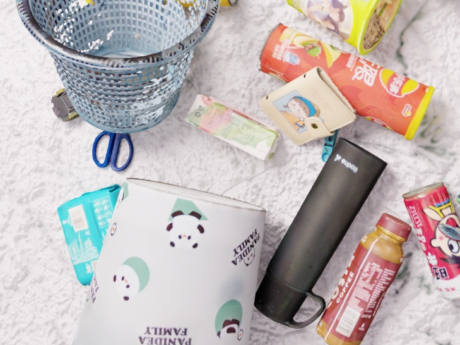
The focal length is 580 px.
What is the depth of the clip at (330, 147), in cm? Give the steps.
Opposite edges: (334, 131), (324, 162)
Physical span across the line of sight ≈ 4.3 cm
Span in the image = √((334 − 324)² + (162 − 131)²) = 33 px
Distance from the camera = focal length × physical span / span in the image = 580 × 4.3 / 33 = 75.6 cm
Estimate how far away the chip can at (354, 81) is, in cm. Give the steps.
Opposite edges: (262, 47), (424, 114)
Physical span across the line of sight ≈ 22.2 cm
Span in the image = √((424 − 262)² + (114 − 47)²) = 175 px
Distance from the camera = focal length × physical span / span in the image = 580 × 22.2 / 175 = 73.6 cm
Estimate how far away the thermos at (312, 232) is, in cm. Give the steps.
Opposite edges: (357, 144), (278, 323)
Physical span across the line of sight ≈ 24.8 cm
Span in the image = √((357 − 278)² + (323 − 144)²) = 196 px
Distance from the camera = focal length × physical span / span in the image = 580 × 24.8 / 196 = 73.4 cm
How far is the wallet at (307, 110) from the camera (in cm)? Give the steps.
Opposite edges: (276, 126), (338, 89)
Physical span across the line of sight ≈ 9.1 cm
Span in the image = √((338 − 276)² + (126 − 89)²) = 72 px
Distance from the camera = focal length × physical span / span in the image = 580 × 9.1 / 72 = 73.3 cm
